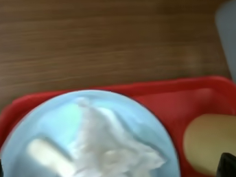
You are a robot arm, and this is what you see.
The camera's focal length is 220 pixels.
Suppose you drive the end effector forward by 10 inches. Would you still come up short of the light blue plate at <23, 147>?
(A) No
(B) Yes
(A)

How far left or right should I steer the arm to line up with the light blue plate at <23, 147>?
(A) 3.5 inches right
(B) 3.5 inches left
(B)

For alignment with the red serving tray at <214, 92>, would you move the gripper left or right?
(A) right
(B) left
(A)

